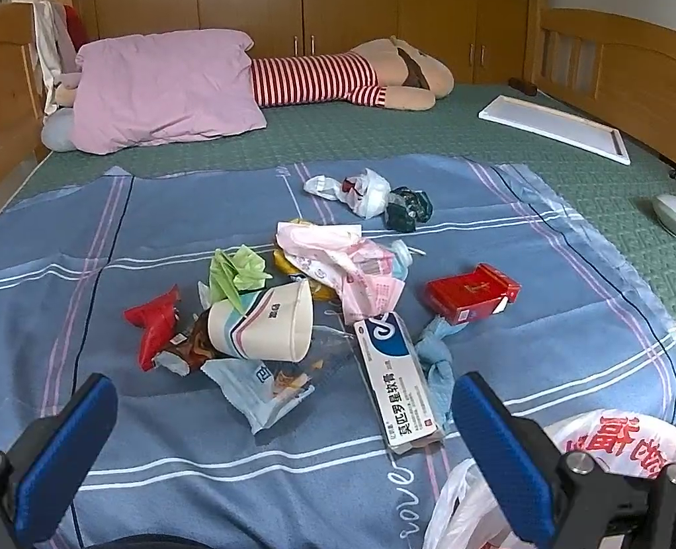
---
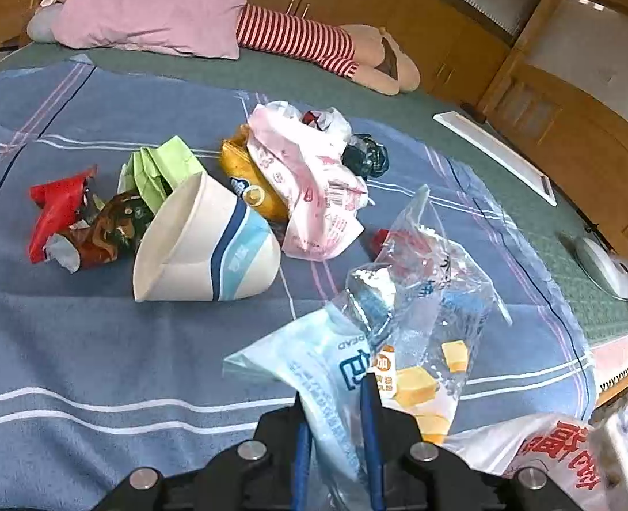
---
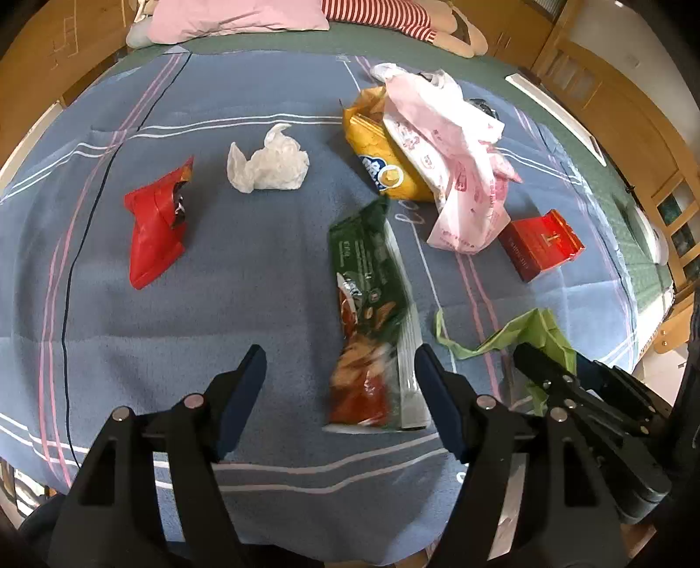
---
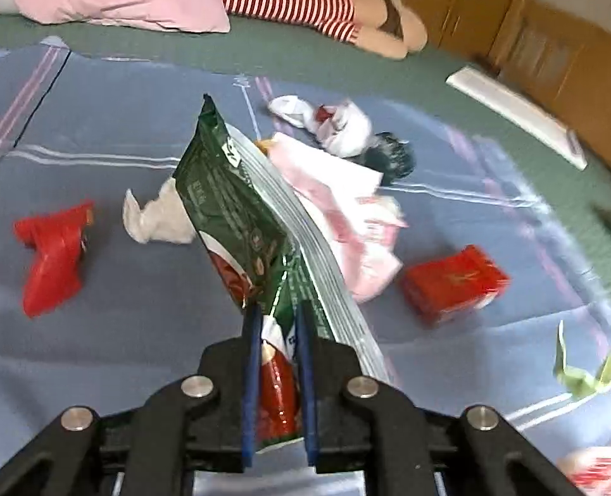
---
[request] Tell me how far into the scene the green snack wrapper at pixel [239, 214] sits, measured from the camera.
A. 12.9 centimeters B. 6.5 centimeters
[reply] A. 12.9 centimeters
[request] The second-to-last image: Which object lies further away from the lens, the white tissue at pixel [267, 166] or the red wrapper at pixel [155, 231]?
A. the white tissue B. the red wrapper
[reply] A. the white tissue
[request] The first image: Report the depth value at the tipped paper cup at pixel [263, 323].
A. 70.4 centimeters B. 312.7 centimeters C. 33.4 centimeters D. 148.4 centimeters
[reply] C. 33.4 centimeters
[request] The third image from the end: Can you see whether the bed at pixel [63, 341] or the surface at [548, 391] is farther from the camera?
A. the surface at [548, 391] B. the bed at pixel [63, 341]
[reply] A. the surface at [548, 391]
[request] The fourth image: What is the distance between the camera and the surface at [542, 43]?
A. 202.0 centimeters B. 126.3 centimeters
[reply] B. 126.3 centimeters
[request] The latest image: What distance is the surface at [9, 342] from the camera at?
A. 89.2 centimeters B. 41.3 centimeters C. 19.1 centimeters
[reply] C. 19.1 centimeters
